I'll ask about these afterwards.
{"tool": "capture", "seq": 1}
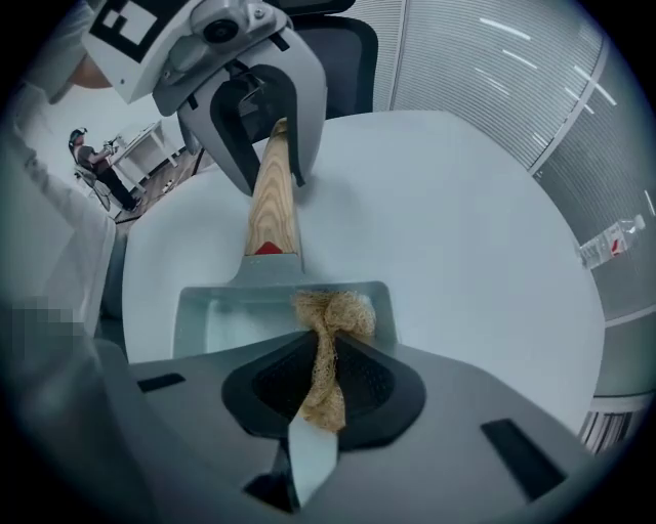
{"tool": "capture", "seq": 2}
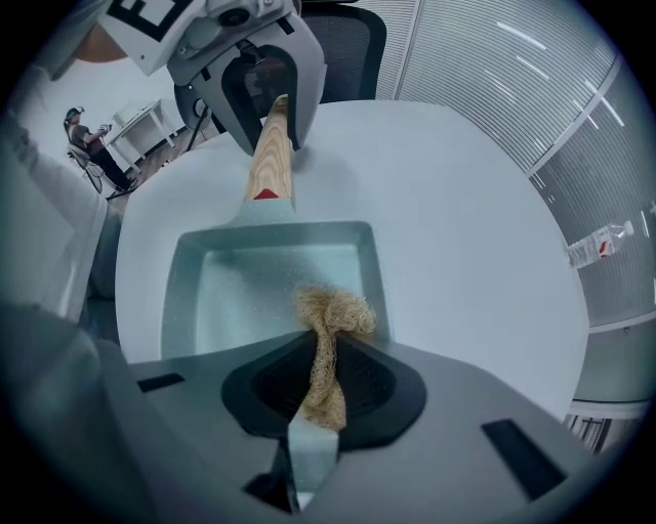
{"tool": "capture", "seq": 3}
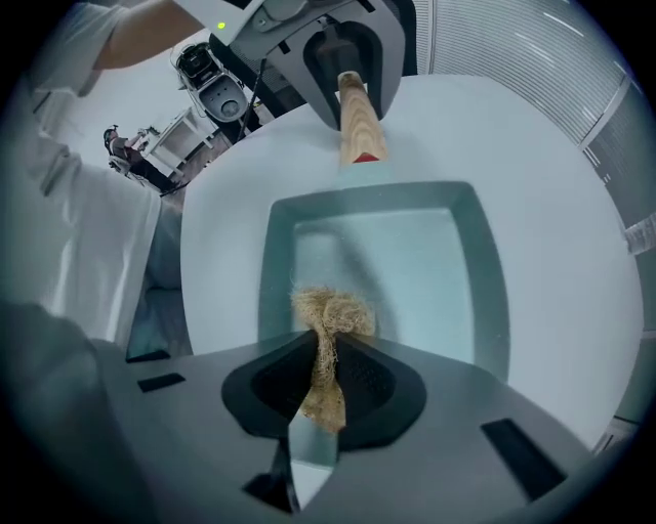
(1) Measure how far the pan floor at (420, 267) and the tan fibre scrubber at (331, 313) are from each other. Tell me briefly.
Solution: The distance is about 7.6 cm.
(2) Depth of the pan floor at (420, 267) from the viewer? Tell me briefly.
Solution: It's about 10.9 cm away.
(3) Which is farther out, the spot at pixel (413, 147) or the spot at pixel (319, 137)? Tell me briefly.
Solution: Probably the spot at pixel (319, 137).
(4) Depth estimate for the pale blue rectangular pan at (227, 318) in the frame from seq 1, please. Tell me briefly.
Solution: Roughly 11.5 cm from the viewpoint.
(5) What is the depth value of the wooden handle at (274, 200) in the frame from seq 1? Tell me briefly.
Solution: The depth is 10.5 cm.
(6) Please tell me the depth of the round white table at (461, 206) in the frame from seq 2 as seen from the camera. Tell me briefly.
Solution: 16.0 cm from the camera.
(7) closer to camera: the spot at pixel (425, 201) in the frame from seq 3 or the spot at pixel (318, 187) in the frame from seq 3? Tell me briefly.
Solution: The spot at pixel (425, 201) in the frame from seq 3 is the nearer one.
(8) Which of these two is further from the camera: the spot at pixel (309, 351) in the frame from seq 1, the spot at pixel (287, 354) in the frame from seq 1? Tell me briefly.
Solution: The spot at pixel (309, 351) in the frame from seq 1, I'd say.
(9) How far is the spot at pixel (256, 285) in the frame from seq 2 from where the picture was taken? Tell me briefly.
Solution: About 11.9 cm from the camera.
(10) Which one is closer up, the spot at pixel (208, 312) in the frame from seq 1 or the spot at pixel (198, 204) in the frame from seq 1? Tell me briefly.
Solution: The spot at pixel (208, 312) in the frame from seq 1 is closer to the camera.
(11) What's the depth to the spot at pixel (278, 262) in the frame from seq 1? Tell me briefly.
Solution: I'd estimate 9.6 cm.
